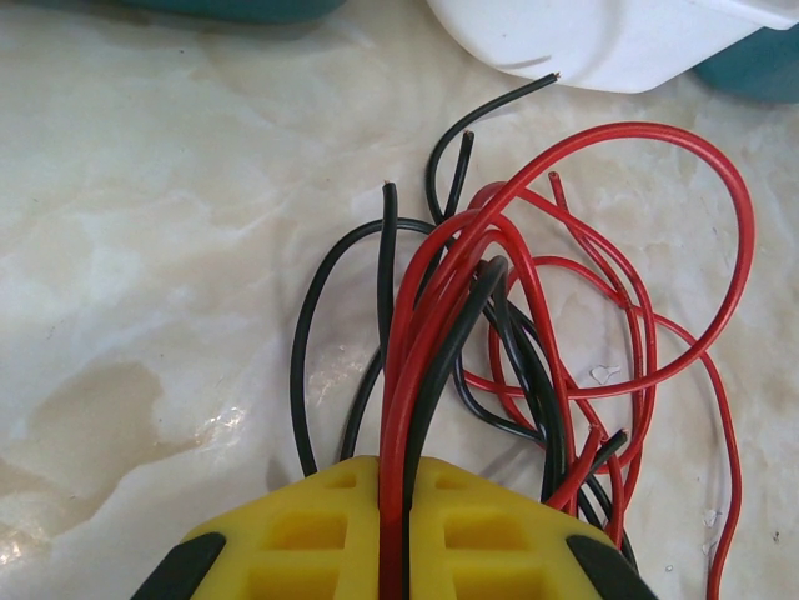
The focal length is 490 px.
How far is the dark teal plastic tub at x=758, y=68 laterally from where the fingertips are (centimetres)? -> 18.3 cm right
Operator here: in the gripper camera, should I jog up or down to aim at the dark teal plastic tub at x=758, y=68? -> Up
How much approach distance remains between the fingertips and the dark teal plastic tub at x=758, y=68 (centimetres)? -> Approximately 20.5 cm
